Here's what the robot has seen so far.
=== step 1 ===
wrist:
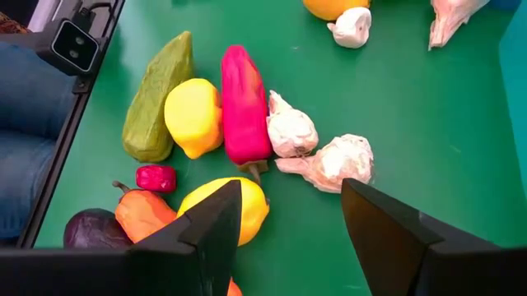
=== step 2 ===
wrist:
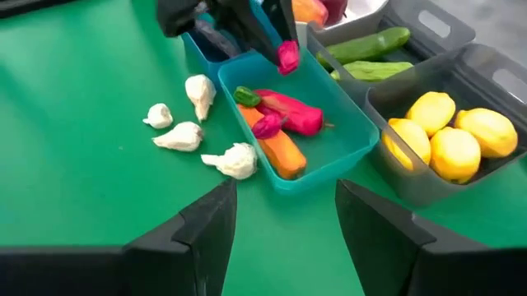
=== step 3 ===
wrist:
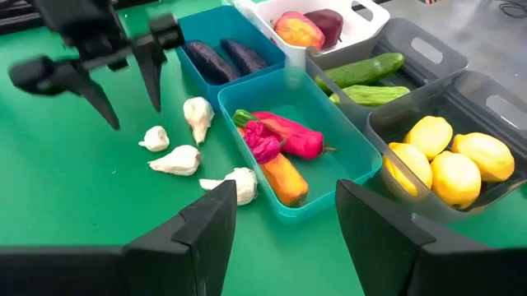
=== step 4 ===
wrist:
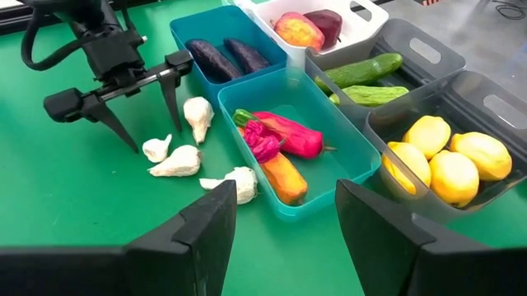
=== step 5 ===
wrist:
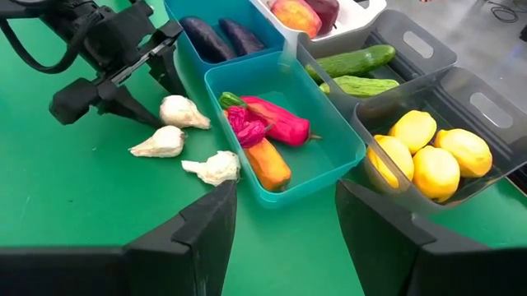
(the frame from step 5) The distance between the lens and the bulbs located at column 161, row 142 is 31.9 cm.
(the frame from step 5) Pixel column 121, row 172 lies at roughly 32.2 cm from the camera.
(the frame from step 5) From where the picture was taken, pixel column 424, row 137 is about 32.8 cm away.
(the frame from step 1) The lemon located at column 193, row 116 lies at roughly 21.0 cm from the camera.
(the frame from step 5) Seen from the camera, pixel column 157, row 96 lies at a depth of 39.3 cm.
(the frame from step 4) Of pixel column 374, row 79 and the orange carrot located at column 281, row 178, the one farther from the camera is pixel column 374, row 79.
